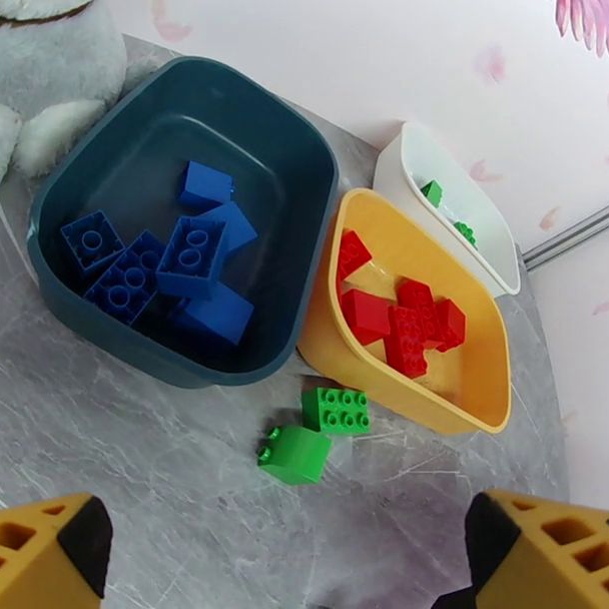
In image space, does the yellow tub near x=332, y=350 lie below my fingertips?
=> No.
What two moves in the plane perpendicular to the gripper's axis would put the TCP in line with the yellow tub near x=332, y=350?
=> Right 26 millimeters and down 66 millimeters.
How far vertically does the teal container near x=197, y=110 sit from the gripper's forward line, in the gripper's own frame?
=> Up 91 millimeters.
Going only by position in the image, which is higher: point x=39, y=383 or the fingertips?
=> Point x=39, y=383.
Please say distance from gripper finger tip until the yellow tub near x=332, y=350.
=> 194 millimeters.
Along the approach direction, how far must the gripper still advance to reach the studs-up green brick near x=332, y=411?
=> 170 millimeters.
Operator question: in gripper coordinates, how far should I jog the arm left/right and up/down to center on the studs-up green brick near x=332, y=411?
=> Right 28 millimeters and down 110 millimeters.
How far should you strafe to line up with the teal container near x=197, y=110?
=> Left 81 millimeters.
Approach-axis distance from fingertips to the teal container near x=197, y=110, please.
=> 314 millimeters.
